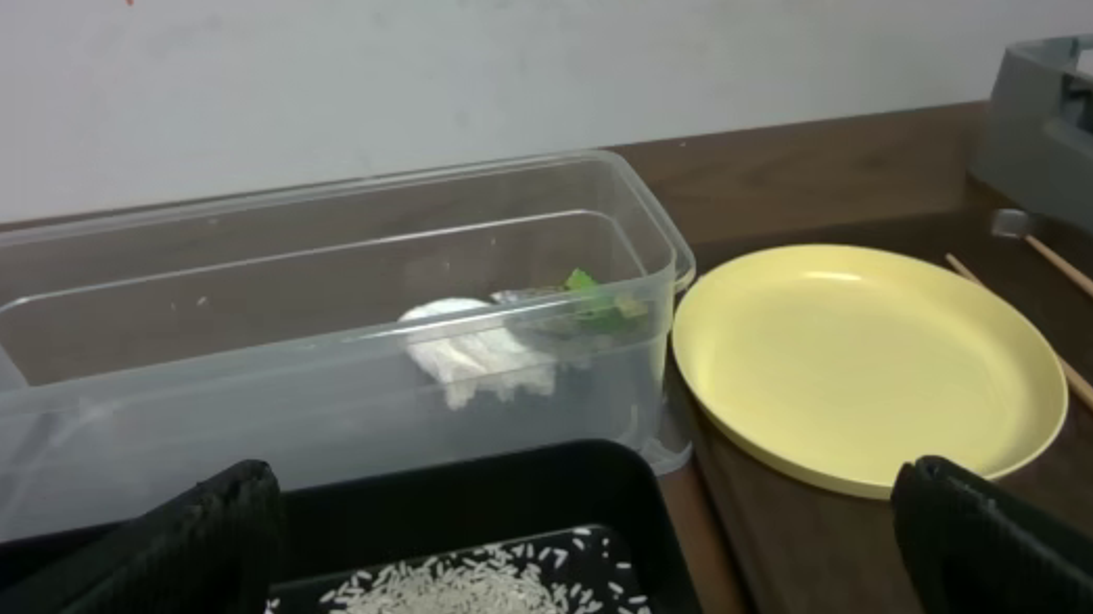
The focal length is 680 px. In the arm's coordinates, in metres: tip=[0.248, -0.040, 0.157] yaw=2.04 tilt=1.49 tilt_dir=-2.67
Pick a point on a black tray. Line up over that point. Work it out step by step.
Black tray: pixel (513, 498)
Going straight down, the gripper lands: below the picture
Gap right in the picture ≈ -0.033 m
Gap up in the picture ≈ 0.116 m
Picture right, in the arm's axes = (cos(yaw), sin(yaw)) = (cos(2.04), sin(2.04)) = (-0.452, 0.892)
Picture up, in the arm's axes = (-sin(yaw), cos(yaw)) = (-0.892, -0.452)
Move = gap right × picture right + gap up × picture up = -0.033 × (-0.452, 0.892) + 0.116 × (-0.892, -0.452) = (-0.089, -0.082) m
Goal = tip + move = (0.248, -0.040) + (-0.089, -0.082) = (0.159, -0.122) m
Distance to move = √((-0.089)² + (-0.082)²) = 0.121 m
Lined up to begin with (within 0.02 m)? 0.121 ≥ 0.02, so no
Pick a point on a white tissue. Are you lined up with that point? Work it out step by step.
White tissue: pixel (477, 360)
Going straight down, the gripper lands: below the picture
Gap right in the picture ≈ -0.044 m
Gap up in the picture ≈ 0.137 m
Picture right, in the arm's axes = (cos(yaw), sin(yaw)) = (cos(2.04), sin(2.04)) = (-0.452, 0.892)
Picture up, in the arm's axes = (-sin(yaw), cos(yaw)) = (-0.892, -0.452)
Move = gap right × picture right + gap up × picture up = -0.044 × (-0.452, 0.892) + 0.137 × (-0.892, -0.452) = (-0.102, -0.101) m
Goal = tip + move = (0.248, -0.040) + (-0.102, -0.101) = (0.146, -0.141) m
Distance to move = √((-0.102)² + (-0.101)²) = 0.144 m
Lined up (within 0.02 m)? 0.144 ≥ 0.02, so no
